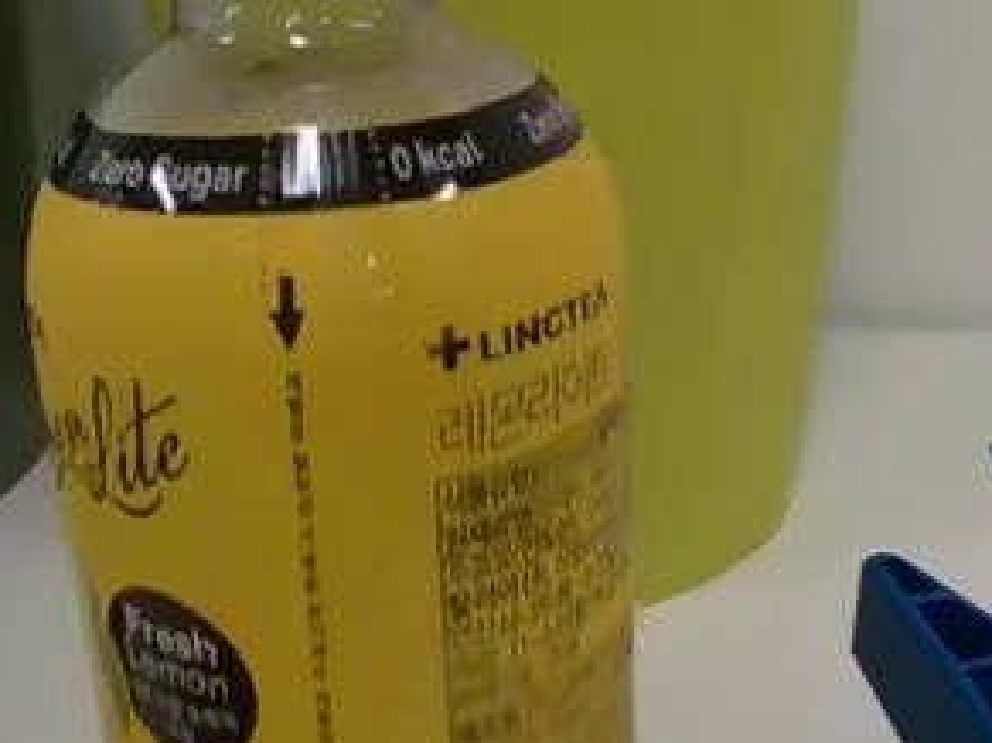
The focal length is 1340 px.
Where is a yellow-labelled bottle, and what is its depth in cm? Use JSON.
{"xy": [335, 380], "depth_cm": 11.4}
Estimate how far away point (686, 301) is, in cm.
30.4
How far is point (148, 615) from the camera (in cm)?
12.9
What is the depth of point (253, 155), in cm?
11.6
